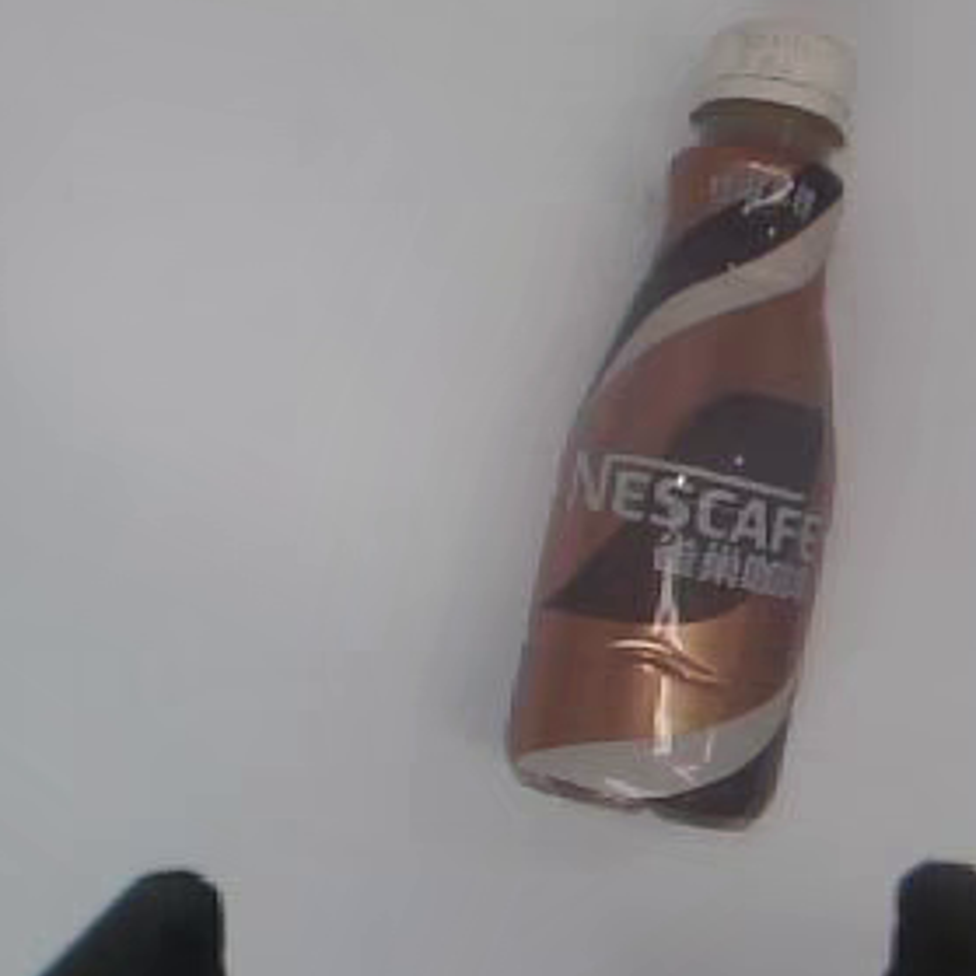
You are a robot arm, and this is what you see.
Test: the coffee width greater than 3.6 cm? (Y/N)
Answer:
Y
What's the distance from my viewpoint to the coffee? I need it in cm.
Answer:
33.7
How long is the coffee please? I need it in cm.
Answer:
16.2
